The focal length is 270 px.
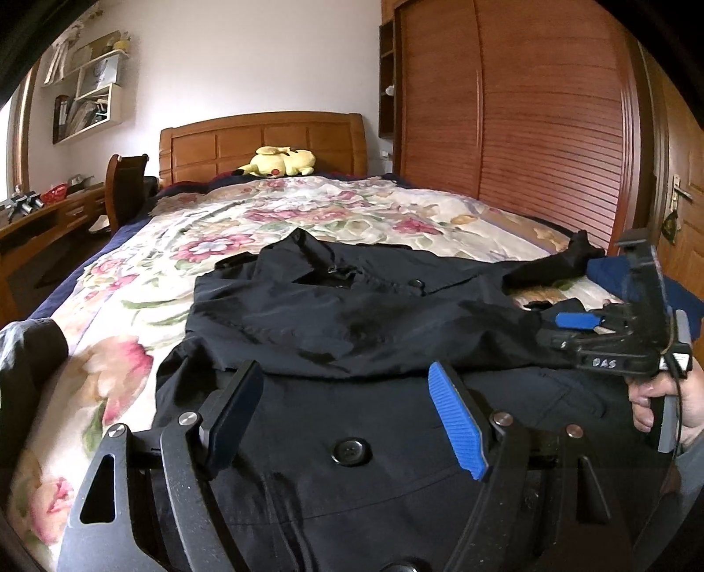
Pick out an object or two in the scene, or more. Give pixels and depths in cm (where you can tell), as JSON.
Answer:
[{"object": "large black buttoned coat", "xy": [352, 326], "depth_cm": 29.6}, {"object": "wooden wardrobe", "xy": [528, 132], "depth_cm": 69.4}, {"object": "floral bed", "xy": [273, 220]}, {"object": "yellow plush toy", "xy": [277, 161], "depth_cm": 141.8}, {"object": "button", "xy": [350, 451], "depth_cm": 16.5}]

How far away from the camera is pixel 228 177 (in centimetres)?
133.0

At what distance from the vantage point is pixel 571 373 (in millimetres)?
200

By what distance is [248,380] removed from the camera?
0.096m

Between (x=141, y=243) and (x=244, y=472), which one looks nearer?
(x=244, y=472)

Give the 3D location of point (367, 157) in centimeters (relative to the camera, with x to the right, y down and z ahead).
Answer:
(15.6, -101.6, 180.5)

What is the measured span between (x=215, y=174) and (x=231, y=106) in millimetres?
513

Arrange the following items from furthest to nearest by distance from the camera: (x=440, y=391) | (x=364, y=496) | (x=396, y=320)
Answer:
(x=396, y=320) → (x=364, y=496) → (x=440, y=391)

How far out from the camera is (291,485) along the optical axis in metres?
0.140

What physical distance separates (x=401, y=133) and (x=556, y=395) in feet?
5.576

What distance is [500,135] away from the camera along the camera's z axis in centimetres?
82.2

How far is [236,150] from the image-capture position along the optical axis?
1.468m

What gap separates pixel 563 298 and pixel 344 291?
0.403 meters

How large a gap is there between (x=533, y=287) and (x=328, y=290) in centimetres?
36.1

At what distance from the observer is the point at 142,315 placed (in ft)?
1.071

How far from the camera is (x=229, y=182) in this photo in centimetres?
133.0

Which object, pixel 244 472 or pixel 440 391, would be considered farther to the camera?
pixel 244 472

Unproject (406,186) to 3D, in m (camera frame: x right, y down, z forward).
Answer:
(0.340, -0.617, 1.416)
